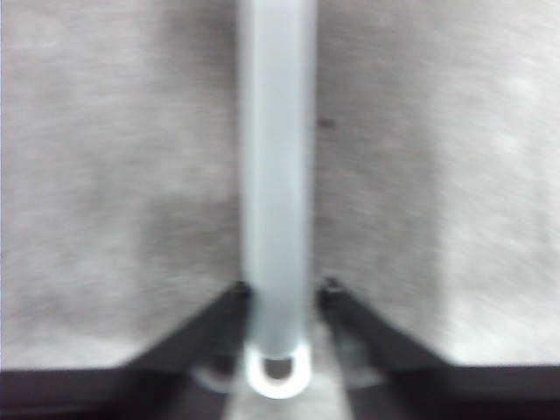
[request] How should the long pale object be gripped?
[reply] Across its narrow sides, gently but firmly.
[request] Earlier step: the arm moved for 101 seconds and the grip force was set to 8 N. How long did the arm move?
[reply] The arm moved for 101 seconds.
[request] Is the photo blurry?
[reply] Yes, it's blurry.
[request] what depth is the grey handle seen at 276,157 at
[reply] Around 12.4 cm.
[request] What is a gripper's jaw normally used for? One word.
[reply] Grasping
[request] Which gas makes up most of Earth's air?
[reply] Nitrogen.
